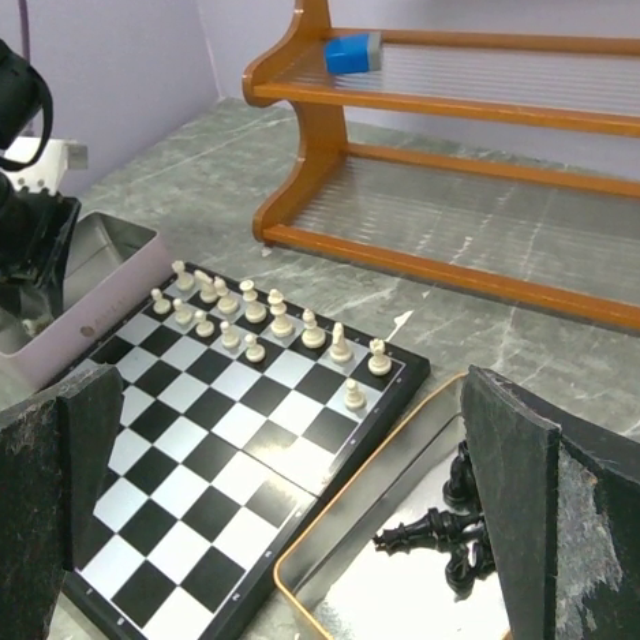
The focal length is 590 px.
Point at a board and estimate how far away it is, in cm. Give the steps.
Position in the image: (243, 445)
Edge pixels: (78, 607), (297, 307)
Apparent size = sqrt((297 - 78)^2 + (607 - 307)^2) = 371 px
Physical size: about 28.2 cm
Distance = focal length * physical size / apparent size = 590 * 28.2 / 371 = 44.8 cm
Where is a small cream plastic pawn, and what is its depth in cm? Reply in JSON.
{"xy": [163, 306], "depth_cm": 56.0}
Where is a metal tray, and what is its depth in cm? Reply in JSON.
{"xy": [367, 595], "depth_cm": 36.1}
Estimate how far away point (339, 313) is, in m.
0.543
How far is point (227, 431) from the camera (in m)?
0.448
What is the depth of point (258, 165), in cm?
76.0
